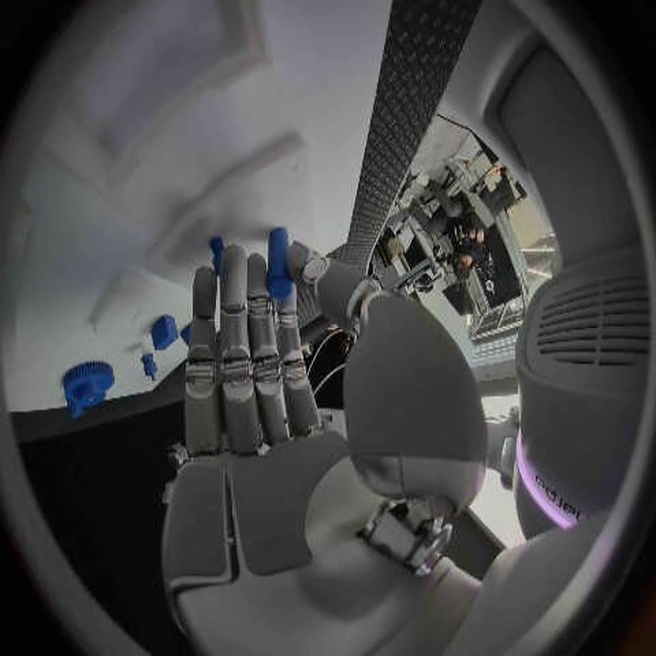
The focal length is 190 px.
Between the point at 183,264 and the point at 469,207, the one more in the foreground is the point at 183,264.
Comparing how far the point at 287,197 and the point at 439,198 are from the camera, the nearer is the point at 287,197.
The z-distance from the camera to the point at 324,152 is 0.10 m.
